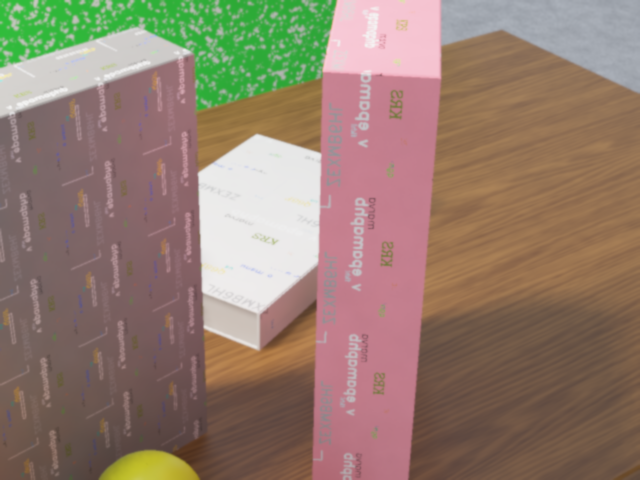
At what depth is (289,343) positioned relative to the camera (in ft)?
2.882

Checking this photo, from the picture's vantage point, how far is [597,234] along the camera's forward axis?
1.021 meters

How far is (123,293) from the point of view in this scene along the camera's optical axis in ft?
2.247

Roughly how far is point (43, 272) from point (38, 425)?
0.098 m

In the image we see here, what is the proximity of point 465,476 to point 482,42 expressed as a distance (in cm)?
73.4

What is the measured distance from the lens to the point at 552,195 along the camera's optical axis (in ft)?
3.535

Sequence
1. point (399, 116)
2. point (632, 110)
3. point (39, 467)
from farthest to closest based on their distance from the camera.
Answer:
1. point (632, 110)
2. point (39, 467)
3. point (399, 116)

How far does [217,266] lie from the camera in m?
0.904

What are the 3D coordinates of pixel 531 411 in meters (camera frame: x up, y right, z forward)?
(-0.117, 0.145, 0.818)

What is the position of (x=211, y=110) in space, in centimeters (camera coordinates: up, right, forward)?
(13.1, -11.0, 121.2)

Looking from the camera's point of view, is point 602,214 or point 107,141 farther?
point 602,214

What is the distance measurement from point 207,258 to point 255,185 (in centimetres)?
12.1

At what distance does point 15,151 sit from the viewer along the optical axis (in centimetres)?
59.2

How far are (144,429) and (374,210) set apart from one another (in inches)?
9.72

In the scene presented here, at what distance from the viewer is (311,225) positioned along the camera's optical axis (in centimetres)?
95.8

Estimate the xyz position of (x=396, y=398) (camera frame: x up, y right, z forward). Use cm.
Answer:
(-8.6, 4.1, 64.8)

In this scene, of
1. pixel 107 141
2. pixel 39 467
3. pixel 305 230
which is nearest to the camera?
pixel 107 141

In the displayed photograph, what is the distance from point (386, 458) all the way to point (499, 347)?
0.234 metres

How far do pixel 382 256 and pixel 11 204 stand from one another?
0.189m

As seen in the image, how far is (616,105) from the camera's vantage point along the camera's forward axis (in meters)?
1.244

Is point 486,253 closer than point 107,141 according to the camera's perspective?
No

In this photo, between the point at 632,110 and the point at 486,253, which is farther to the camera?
the point at 632,110

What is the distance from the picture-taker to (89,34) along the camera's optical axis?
1.259 m
